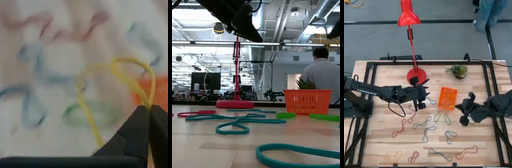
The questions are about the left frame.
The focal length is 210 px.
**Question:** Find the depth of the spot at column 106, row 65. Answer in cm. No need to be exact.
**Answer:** 35 centimeters

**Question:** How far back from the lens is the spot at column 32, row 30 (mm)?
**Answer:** 418 millimeters

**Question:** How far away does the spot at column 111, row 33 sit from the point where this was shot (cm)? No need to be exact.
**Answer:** 39 centimeters

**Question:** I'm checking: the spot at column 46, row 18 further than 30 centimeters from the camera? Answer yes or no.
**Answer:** yes

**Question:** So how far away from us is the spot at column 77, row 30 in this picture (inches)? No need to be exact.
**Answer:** 16 inches

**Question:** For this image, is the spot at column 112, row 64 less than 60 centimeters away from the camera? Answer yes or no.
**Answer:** yes

